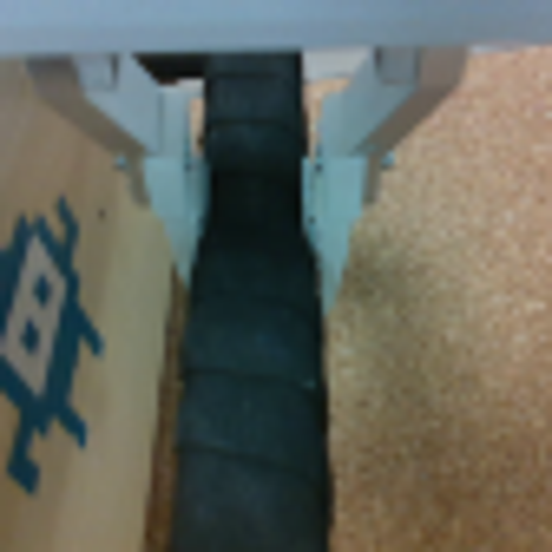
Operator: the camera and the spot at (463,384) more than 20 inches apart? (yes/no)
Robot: no
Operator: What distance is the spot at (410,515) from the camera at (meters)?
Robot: around 0.275 meters
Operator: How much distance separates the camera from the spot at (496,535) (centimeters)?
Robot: around 26.6 centimeters
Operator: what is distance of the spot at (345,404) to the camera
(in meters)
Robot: around 0.306 meters
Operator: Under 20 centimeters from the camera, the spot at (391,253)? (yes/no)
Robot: no
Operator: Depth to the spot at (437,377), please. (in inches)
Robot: around 12.0 inches
